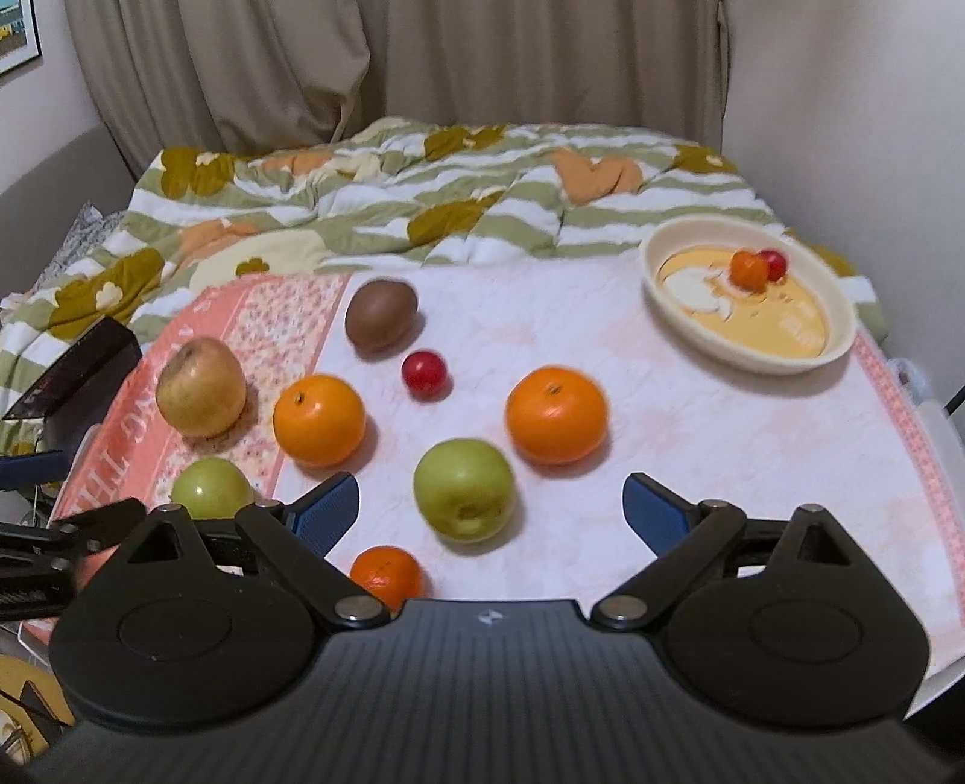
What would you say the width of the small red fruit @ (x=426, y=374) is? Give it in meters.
roughly 0.029 meters
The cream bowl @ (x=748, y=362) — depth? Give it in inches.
roughly 10.7 inches
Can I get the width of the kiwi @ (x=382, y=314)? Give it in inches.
roughly 2.1 inches
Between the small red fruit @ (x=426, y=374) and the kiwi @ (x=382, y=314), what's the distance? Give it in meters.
roughly 0.064 meters
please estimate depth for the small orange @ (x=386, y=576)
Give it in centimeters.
roughly 19.1 centimeters
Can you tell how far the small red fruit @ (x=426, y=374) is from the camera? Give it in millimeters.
roughly 289 millimeters
